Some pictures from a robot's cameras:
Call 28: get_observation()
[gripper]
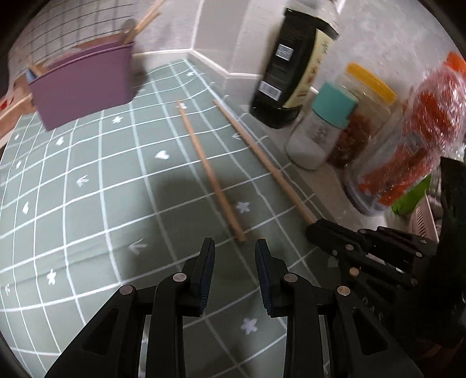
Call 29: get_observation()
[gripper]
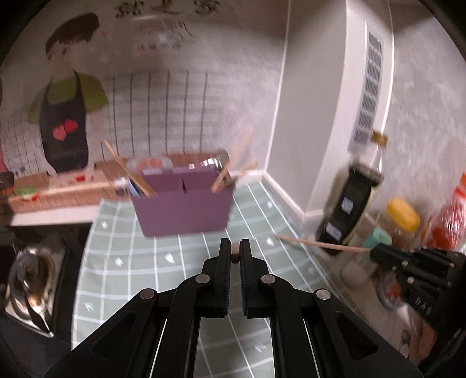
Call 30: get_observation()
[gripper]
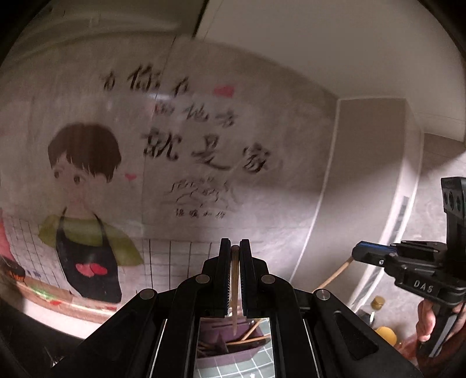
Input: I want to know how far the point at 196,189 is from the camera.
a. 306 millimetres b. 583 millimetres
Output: a
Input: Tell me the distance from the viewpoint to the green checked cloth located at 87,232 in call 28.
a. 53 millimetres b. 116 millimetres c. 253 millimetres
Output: b
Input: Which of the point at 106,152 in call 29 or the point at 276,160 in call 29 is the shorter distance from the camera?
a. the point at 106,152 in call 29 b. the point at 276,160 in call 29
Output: a
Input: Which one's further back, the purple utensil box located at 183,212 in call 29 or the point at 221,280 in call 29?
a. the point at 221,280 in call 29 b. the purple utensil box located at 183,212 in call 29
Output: b
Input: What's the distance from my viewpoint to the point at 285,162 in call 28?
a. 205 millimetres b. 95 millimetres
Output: a
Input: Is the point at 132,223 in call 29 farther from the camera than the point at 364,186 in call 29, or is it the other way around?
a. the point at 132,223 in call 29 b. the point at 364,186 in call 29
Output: a
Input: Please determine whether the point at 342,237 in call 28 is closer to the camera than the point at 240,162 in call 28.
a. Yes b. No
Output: a
